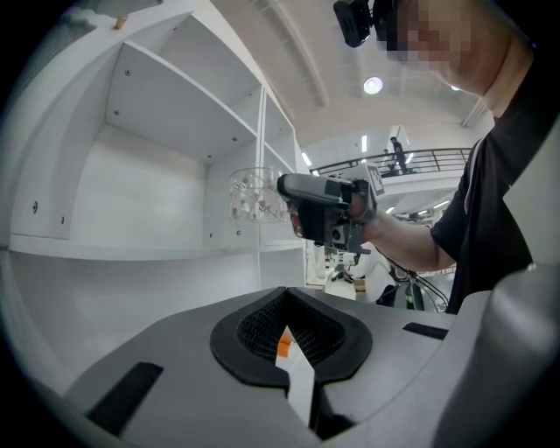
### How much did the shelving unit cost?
Can't tell from the photo.

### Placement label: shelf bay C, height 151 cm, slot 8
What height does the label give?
The label gives a height of 151 cm.

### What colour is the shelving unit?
The shelving unit is white.

### Checking: how far is the cup @ (254, 194) from my camera right now? (in inches) Reply in plain English.
The cup @ (254, 194) sits about 6.5 in away.

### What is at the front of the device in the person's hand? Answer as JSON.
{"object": "clear patterned cup"}

